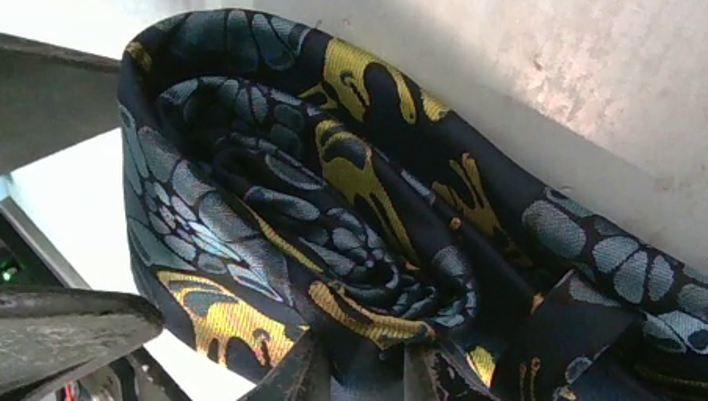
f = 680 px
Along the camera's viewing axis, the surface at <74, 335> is 135 mm out.
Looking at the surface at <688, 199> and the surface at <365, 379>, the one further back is the surface at <365, 379>.
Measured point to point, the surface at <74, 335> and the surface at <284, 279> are 46 mm apart.
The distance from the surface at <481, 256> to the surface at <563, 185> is 20 mm.
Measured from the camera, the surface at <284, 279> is 126 mm away.
